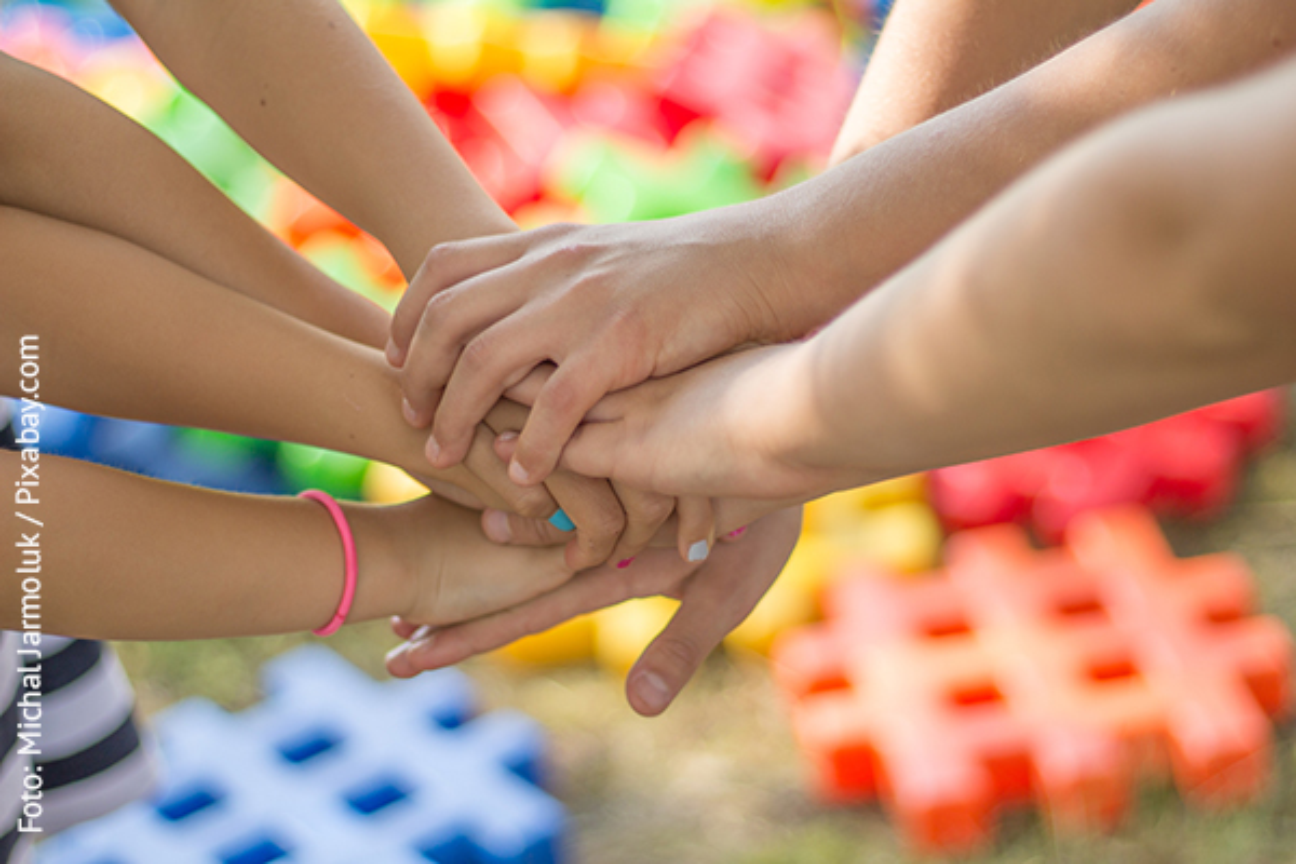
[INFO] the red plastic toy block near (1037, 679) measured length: 25 cm
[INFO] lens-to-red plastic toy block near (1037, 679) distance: 86 cm
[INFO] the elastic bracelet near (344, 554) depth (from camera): 62 cm
